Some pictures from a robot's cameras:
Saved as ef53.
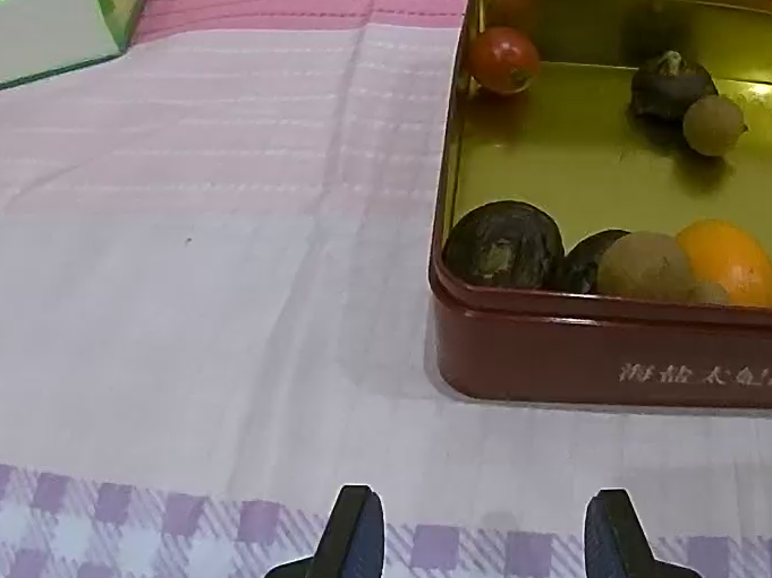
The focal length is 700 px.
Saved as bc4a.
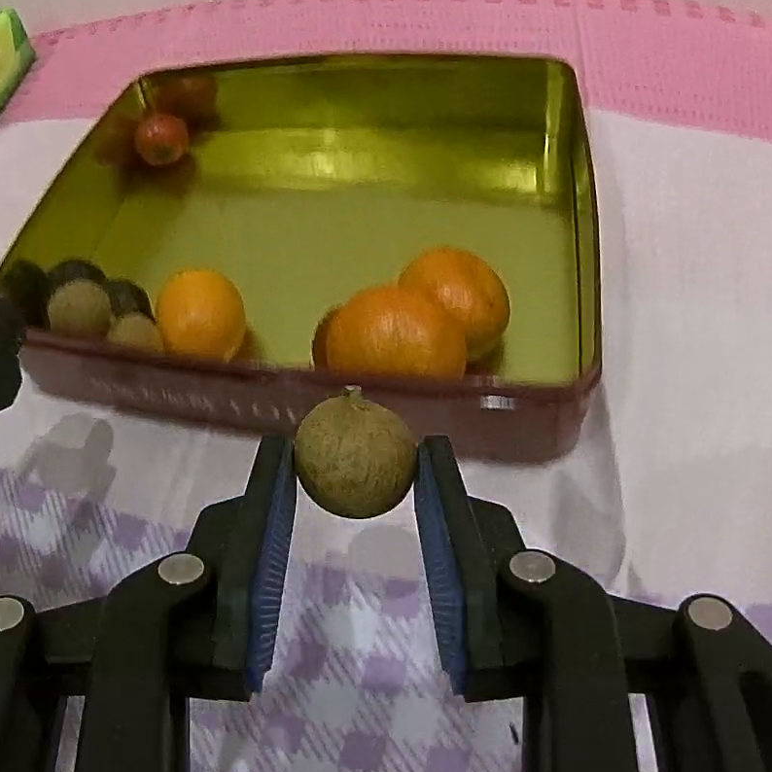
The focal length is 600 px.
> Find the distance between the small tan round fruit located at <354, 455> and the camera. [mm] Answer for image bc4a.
The small tan round fruit located at <354, 455> sits about 109 mm away.
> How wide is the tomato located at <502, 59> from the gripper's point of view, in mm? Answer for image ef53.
Approximately 30 mm.
